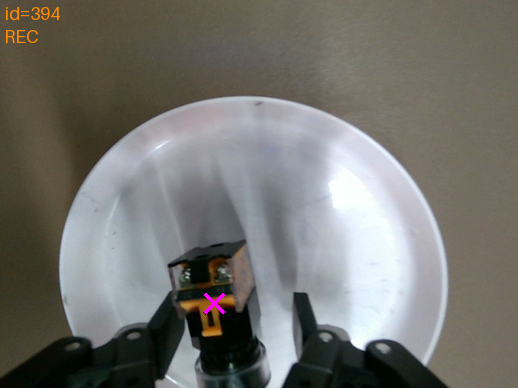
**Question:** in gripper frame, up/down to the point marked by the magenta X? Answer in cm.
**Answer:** up 1.8

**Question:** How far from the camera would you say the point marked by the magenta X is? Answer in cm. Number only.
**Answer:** 13.2

